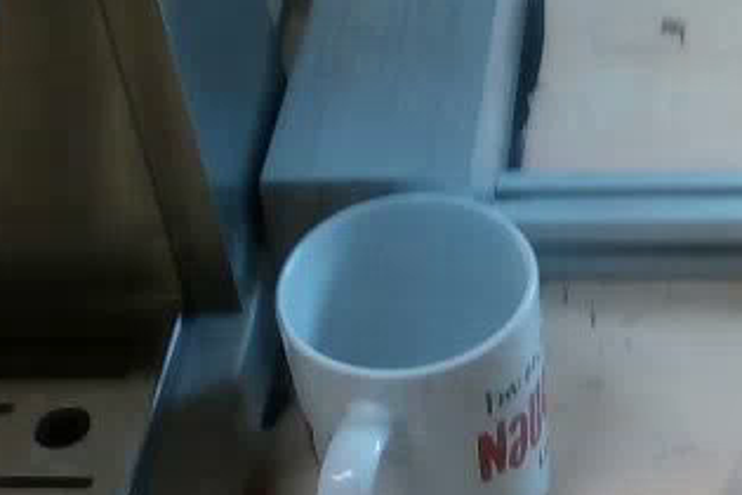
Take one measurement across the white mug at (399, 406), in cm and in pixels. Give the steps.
Physical size ~ 7.5 cm
Edges: (309, 421), (544, 382)
Apparent size = sqrt((544 - 309)**2 + (421 - 382)**2) = 238 px
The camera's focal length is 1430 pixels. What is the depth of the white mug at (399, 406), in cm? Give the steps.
Distance from the camera = focal length * physical size / apparent size = 1430 * 7.5 / 238 = 45.1 cm
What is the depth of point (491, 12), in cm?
56.3
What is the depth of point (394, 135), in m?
0.513
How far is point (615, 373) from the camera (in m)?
0.531
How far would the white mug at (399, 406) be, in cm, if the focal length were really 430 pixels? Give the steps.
Distance from the camera = focal length * physical size / apparent size = 430 * 7.5 / 238 = 13.6 cm
